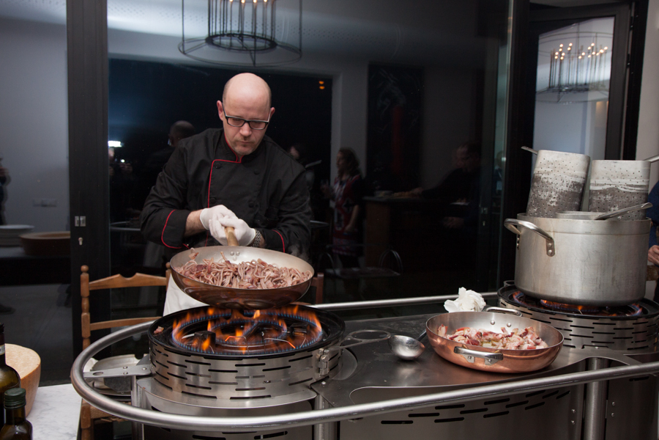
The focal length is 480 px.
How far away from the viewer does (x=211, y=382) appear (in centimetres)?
119

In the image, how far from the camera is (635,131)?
4379 millimetres

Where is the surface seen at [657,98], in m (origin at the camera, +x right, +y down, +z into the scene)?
(2.95, -1.09, 4.33)

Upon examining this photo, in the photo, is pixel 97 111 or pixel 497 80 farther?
pixel 497 80

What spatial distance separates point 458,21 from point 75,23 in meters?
2.93

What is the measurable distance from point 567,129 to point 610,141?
1.43ft

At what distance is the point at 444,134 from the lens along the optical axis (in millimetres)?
4102

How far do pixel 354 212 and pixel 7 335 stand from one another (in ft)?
8.52

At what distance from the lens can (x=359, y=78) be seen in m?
3.88

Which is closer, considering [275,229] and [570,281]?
[570,281]

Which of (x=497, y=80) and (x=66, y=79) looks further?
(x=497, y=80)

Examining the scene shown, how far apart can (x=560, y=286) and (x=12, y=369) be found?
1649 mm

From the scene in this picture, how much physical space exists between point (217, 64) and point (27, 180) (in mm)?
1508

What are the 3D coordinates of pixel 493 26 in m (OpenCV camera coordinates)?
(1.40, -1.65, 4.11)

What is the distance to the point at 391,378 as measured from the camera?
1.31 metres

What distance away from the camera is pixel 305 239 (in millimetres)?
2424

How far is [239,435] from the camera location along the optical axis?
47.4 inches

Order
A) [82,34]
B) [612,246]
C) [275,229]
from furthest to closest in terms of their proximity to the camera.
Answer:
[82,34] > [275,229] > [612,246]

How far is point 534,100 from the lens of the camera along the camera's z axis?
423 centimetres

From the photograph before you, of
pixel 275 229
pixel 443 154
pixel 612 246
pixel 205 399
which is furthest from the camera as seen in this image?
pixel 443 154

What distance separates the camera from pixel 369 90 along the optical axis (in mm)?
3895

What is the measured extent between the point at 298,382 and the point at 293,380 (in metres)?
0.02

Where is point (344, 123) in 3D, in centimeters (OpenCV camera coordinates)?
(12, -77, 383)
